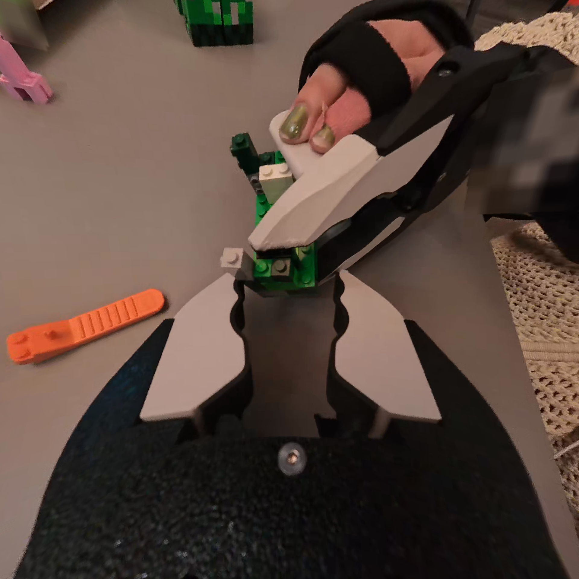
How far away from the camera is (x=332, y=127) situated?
0.299 feet

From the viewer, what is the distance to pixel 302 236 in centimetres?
9.5

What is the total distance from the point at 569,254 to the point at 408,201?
0.08 m

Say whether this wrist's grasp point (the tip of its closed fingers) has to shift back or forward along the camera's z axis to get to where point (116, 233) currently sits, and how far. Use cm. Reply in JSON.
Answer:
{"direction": "forward", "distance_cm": 2.1}

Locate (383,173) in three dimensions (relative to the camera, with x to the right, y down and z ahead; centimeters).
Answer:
(3.6, -4.5, 9.4)

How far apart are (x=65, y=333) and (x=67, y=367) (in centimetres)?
1.8

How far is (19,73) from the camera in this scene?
18.5 centimetres

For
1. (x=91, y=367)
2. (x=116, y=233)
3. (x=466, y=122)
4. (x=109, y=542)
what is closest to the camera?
(x=109, y=542)

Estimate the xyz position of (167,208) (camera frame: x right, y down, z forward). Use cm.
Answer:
(-9.0, -5.9, 17.8)

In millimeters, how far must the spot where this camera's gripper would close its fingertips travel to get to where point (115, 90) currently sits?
243

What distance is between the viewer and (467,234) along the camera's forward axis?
0.21 metres

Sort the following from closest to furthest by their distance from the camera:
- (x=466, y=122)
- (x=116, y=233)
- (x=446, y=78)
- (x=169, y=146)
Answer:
(x=446, y=78) → (x=466, y=122) → (x=116, y=233) → (x=169, y=146)

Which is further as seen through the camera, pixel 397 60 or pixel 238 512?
pixel 397 60

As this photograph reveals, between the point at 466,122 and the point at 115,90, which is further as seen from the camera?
the point at 115,90

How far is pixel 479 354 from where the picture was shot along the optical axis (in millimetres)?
167

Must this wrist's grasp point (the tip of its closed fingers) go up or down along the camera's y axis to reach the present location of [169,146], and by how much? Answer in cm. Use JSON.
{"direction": "up", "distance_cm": 11.0}

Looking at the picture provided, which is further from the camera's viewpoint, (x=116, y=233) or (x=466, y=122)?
(x=116, y=233)

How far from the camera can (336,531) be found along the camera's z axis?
4.1cm

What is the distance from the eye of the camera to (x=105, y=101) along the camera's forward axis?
0.21 m

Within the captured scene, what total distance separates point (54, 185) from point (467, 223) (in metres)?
0.33

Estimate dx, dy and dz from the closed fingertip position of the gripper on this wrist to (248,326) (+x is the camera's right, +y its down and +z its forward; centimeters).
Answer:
(-2.6, 3.2, 1.0)

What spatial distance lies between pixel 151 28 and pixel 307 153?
31.9 centimetres

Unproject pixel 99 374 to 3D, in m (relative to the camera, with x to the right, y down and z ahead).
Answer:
(-0.103, 0.046, 0.132)

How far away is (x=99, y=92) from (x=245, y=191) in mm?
164

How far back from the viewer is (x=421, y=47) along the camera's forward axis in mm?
108

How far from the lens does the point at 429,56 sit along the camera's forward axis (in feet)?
0.36

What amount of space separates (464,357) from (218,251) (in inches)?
7.22
